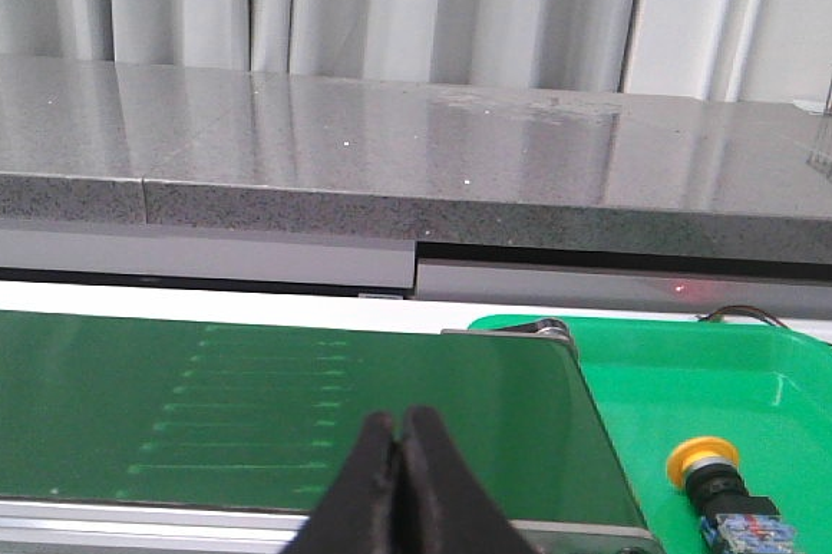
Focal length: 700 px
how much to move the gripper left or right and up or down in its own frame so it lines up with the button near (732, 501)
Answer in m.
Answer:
right 0.159 m, down 0.157 m
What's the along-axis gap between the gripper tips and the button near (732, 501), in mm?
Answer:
191 mm
